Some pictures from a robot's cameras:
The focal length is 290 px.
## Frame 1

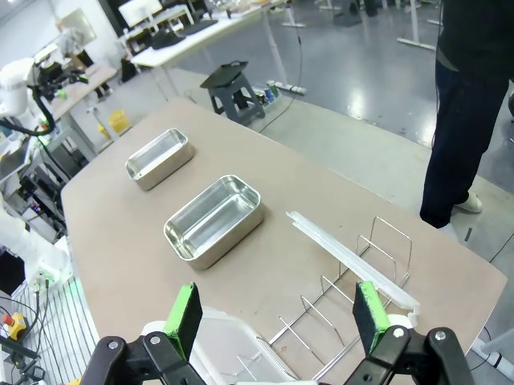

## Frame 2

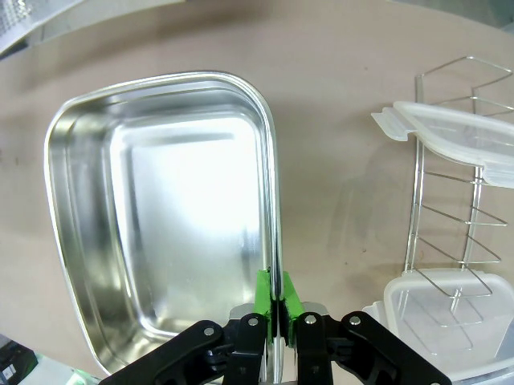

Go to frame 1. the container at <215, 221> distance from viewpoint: 61 cm
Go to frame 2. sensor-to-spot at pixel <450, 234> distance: 31 cm
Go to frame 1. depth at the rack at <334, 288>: 43 cm
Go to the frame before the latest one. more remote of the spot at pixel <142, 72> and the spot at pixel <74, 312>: the spot at pixel <142, 72>
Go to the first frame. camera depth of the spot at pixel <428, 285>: 38 cm
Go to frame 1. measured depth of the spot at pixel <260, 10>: 167 cm
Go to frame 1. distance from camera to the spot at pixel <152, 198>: 72 cm
